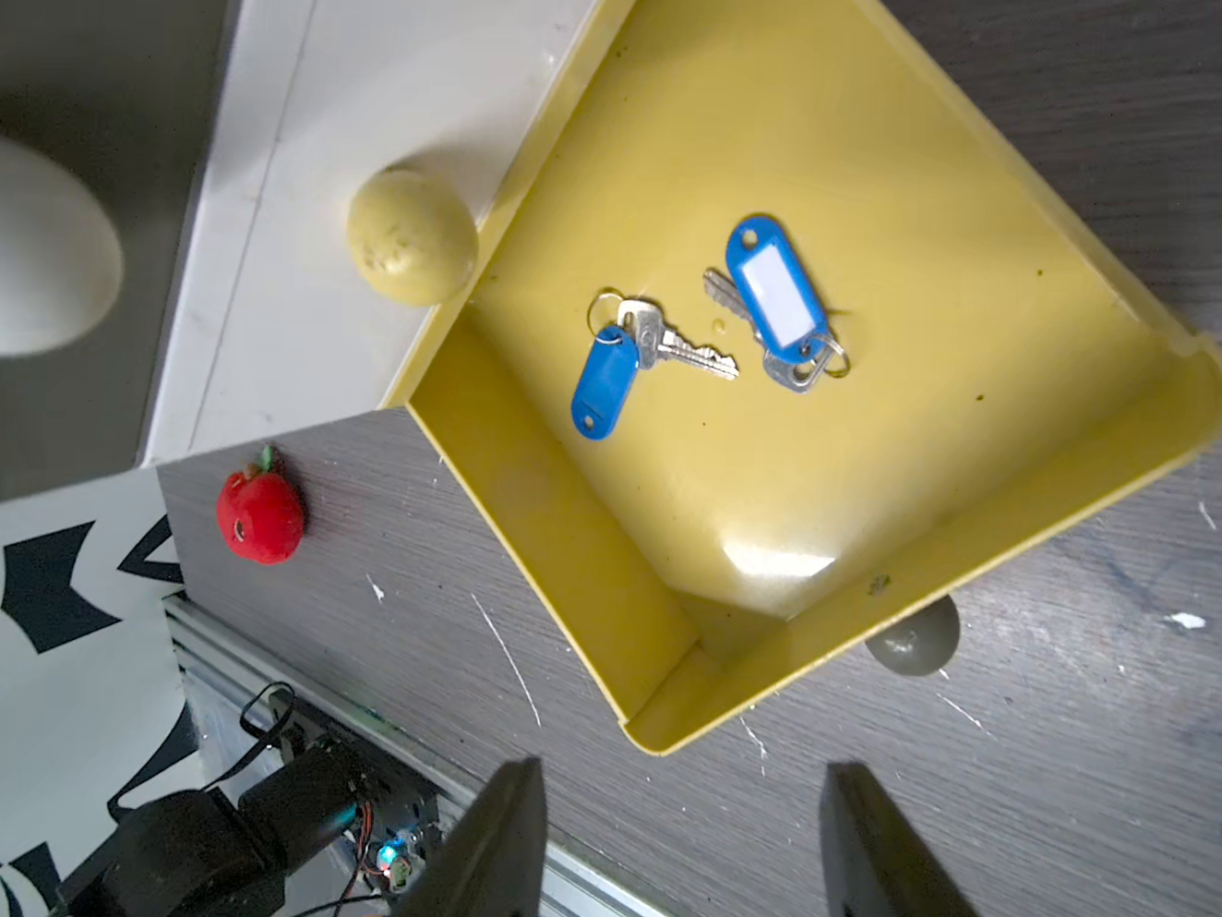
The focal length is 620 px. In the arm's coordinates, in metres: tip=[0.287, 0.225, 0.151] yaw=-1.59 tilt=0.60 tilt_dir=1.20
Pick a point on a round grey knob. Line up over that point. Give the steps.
Round grey knob: pixel (919, 642)
Going straight down, the gripper lands at: (922, 501)
Error right in the picture ≈ 0.010 m
Error up in the picture ≈ -0.026 m
Picture right, in the arm's axes = (cos(yaw), sin(yaw)) = (cos(-1.59), sin(-1.59)) = (-0.019, -1.000)
Picture up, in the arm's axes = (-sin(yaw), cos(yaw)) = (1.000, -0.019)
Move = error right × picture right + error up × picture up = 0.010 × (-0.019, -1.000) + (-0.026) × (1.000, -0.019) = (-0.026, -0.010) m
New position = tip + move = (0.287, 0.225) + (-0.026, -0.010) = (0.261, 0.215) m
Distance to move = √((-0.026)² + (-0.010)²) = 0.028 m
Already lined up (within 0.02 m)? 0.028 ≥ 0.02, so no
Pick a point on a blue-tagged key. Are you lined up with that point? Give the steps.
Blue-tagged key: pixel (611, 365)
Going straight down, the gripper lands at: (922, 501)
Error right in the picture ≈ -0.124 m
Error up in the picture ≈ 0.032 m
Picture right, in the arm's axes = (cos(yaw), sin(yaw)) = (cos(-1.59), sin(-1.59)) = (-0.019, -1.000)
Picture up, in the arm's axes = (-sin(yaw), cos(yaw)) = (1.000, -0.019)
Move = error right × picture right + error up × picture up = -0.124 × (-0.019, -1.000) + 0.032 × (1.000, -0.019) = (0.034, 0.123) m
New position = tip + move = (0.287, 0.225) + (0.034, 0.123) = (0.321, 0.348) m
Distance to move = √(0.034² + 0.123²) = 0.128 m
Lined up (within 0.02 m)? 0.128 ≥ 0.02, so no
